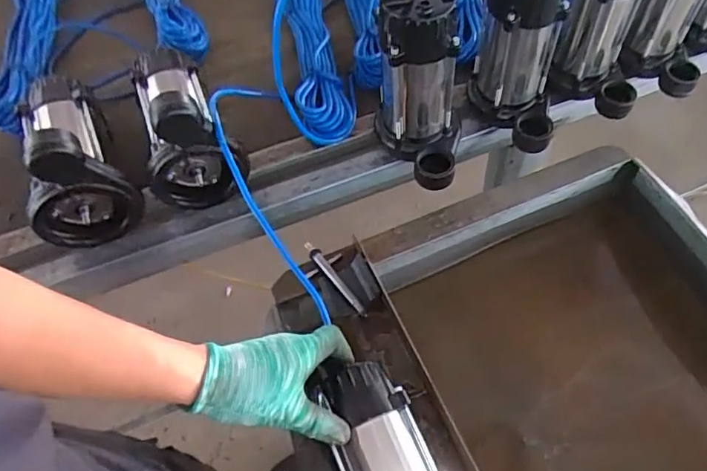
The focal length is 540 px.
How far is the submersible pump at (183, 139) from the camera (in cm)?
72.5
